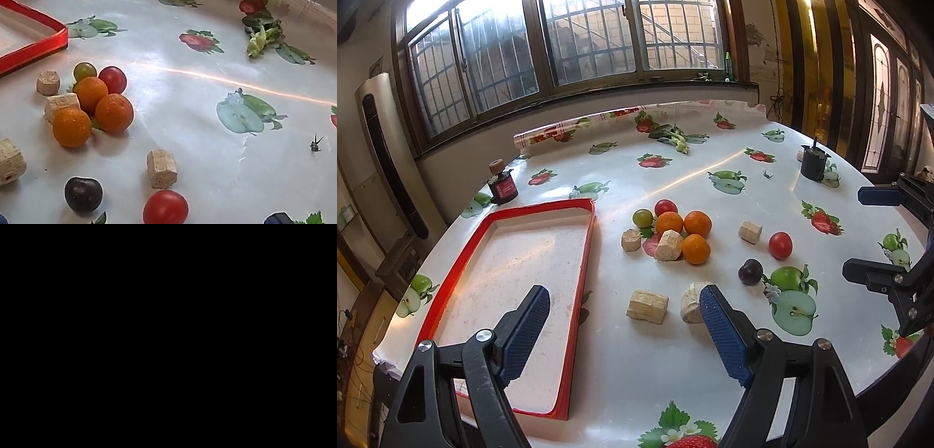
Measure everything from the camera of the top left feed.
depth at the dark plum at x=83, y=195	21.8 cm.
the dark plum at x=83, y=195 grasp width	2.8 cm.
